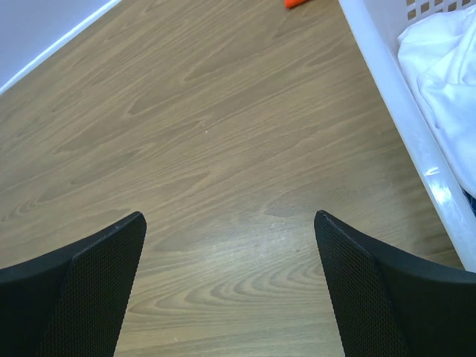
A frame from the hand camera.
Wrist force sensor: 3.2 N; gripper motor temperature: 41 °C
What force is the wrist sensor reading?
The wrist force sensor reads 3.2 N.
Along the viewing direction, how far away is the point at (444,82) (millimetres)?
196 millimetres
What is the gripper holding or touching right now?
Nothing
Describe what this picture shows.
Two black gripper fingers are above a brown wood-grain floor, with a white plastic basket containing white fabric on the right and a small part of an orange-red object at the top edge.
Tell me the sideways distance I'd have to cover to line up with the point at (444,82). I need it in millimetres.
right 146 millimetres
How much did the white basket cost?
I can't tell the basket's price from the photo.
